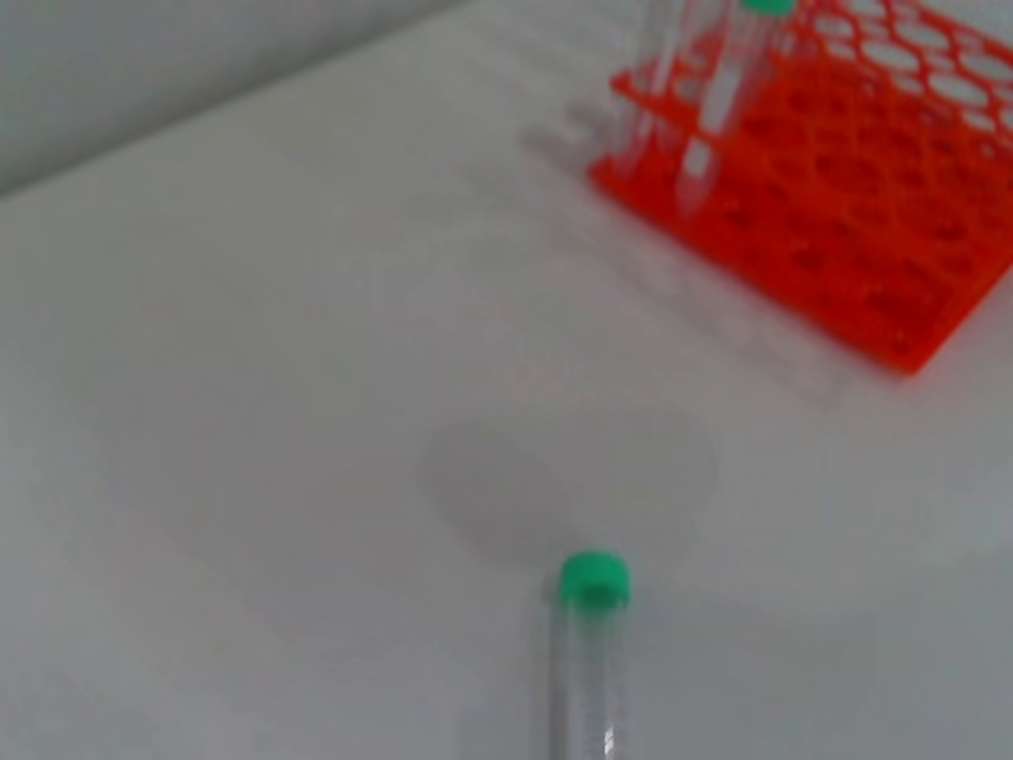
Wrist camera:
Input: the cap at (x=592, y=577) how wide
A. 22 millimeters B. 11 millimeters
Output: A
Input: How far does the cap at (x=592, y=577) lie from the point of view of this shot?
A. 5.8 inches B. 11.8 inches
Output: B
